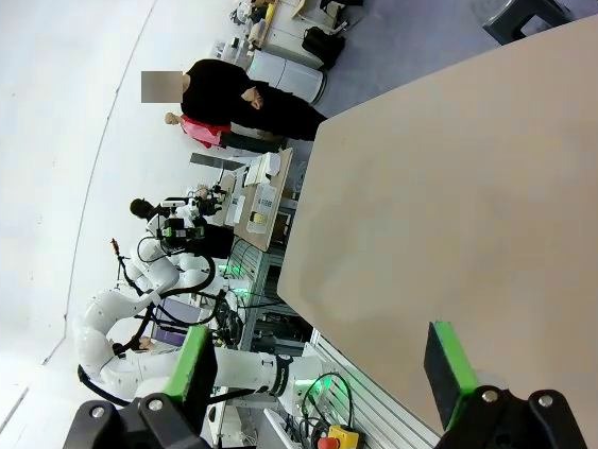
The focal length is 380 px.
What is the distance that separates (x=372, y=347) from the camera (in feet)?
2.236

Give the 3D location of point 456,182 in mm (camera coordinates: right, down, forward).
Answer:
(251, -68, 579)

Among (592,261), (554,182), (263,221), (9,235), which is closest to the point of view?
(592,261)

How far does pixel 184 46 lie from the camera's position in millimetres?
5093

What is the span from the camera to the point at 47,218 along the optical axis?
453.1 cm

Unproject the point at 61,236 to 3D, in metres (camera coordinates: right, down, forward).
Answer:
(-3.290, 0.158, 4.630)

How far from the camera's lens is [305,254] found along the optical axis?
3.633ft

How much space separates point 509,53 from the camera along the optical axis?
509 millimetres

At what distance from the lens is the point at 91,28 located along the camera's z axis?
448.6cm

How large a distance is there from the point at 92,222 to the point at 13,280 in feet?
4.920

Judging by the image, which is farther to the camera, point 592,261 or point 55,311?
point 55,311

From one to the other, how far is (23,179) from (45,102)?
1112 millimetres

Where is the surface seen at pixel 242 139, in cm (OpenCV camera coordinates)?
(-75.0, -112.7, 500.3)

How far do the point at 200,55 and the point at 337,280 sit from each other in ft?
17.337

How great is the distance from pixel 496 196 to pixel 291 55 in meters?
4.213

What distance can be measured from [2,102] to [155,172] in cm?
260.8

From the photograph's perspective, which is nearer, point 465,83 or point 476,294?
point 476,294

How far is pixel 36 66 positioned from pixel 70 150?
1394 millimetres

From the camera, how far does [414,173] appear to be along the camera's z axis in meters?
0.697

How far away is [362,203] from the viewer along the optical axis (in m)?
0.861

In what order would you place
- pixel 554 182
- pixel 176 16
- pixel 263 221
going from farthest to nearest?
pixel 176 16
pixel 263 221
pixel 554 182

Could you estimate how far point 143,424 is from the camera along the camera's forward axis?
3.51 inches

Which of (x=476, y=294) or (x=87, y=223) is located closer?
(x=476, y=294)
